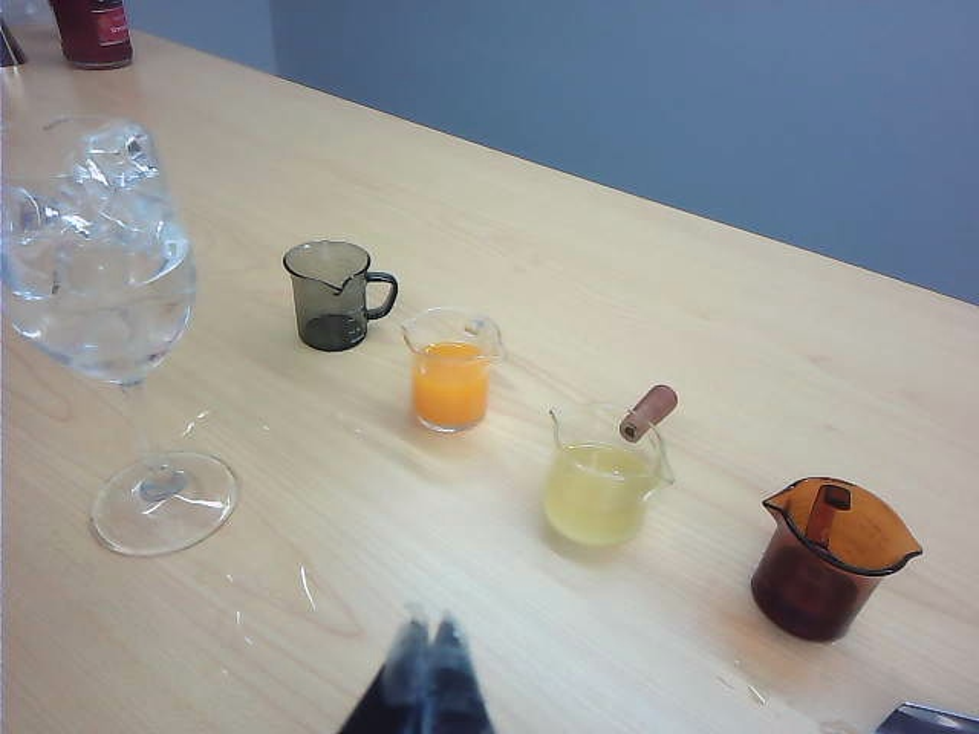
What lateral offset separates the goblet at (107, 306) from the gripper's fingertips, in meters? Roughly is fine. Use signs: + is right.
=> -0.15
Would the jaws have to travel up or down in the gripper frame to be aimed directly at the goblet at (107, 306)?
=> down
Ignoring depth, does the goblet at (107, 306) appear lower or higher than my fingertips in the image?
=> higher
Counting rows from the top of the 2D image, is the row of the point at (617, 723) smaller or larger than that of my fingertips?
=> larger
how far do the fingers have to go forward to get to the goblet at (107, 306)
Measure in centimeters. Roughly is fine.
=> 19
